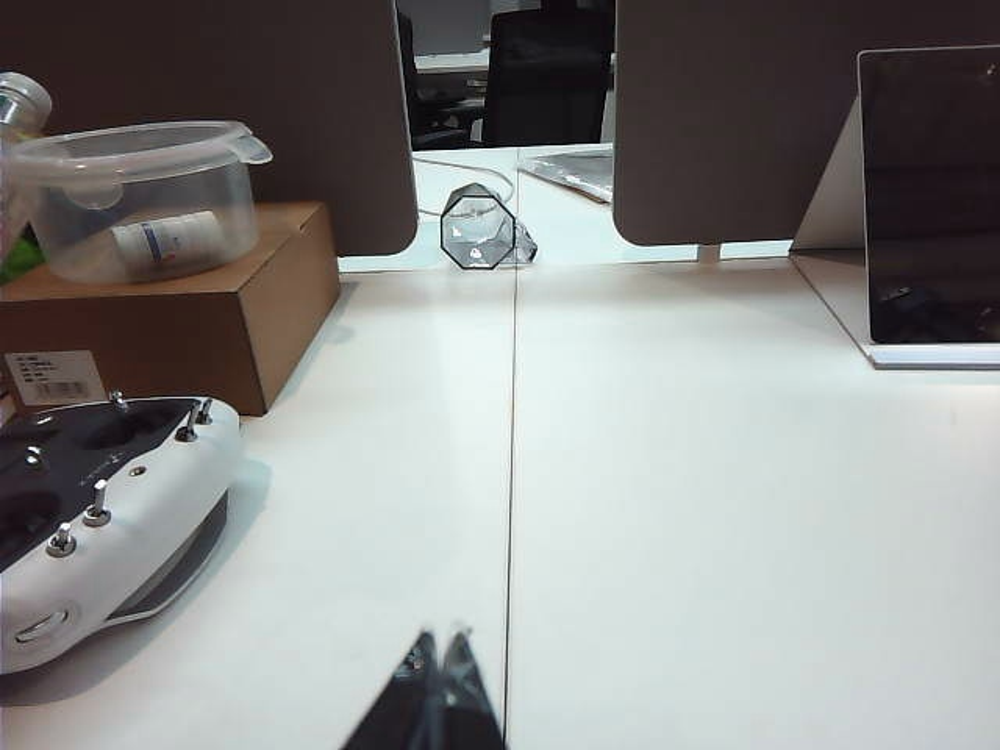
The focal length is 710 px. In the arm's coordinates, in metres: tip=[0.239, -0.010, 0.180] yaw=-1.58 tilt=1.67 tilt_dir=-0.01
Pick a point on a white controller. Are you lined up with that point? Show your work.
White controller: pixel (94, 517)
Going straight down, the gripper lands: below the picture
Error right in the picture ≈ -0.166 m
Error up in the picture ≈ 0.171 m
Picture right, in the arm's axes = (cos(yaw), sin(yaw)) = (cos(-1.58), sin(-1.58)) = (-0.009, -1.000)
Picture up, in the arm's axes = (-sin(yaw), cos(yaw)) = (1.000, -0.009)
Move = error right * picture right + error up * picture up = -0.166 * (-0.009, -1.000) + 0.171 * (1.000, -0.009) = (0.172, 0.164) m
Goal = tip + move = (0.239, -0.010) + (0.172, 0.164) = (0.411, 0.154) m
Length of the move = sqrt(0.172^2 + 0.164^2) = 0.238 m
Lined up (within 0.02 m)? 0.238 >= 0.02, so no
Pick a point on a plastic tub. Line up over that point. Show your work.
Plastic tub: pixel (149, 194)
Going straight down, the gripper lands: below the picture
Error right in the picture ≈ -0.225 m
Error up in the picture ≈ 0.385 m
Picture right, in the arm's axes = (cos(yaw), sin(yaw)) = (cos(-1.58), sin(-1.58)) = (-0.009, -1.000)
Picture up, in the arm's axes = (-sin(yaw), cos(yaw)) = (1.000, -0.009)
Move = error right * picture right + error up * picture up = -0.225 * (-0.009, -1.000) + 0.385 * (1.000, -0.009) = (0.387, 0.222) m
Goal = tip + move = (0.239, -0.010) + (0.387, 0.222) = (0.626, 0.212) m
Length of the move = sqrt(0.387^2 + 0.222^2) = 0.446 m
Lined up already (within 0.02 m)? 0.446 >= 0.02, so no
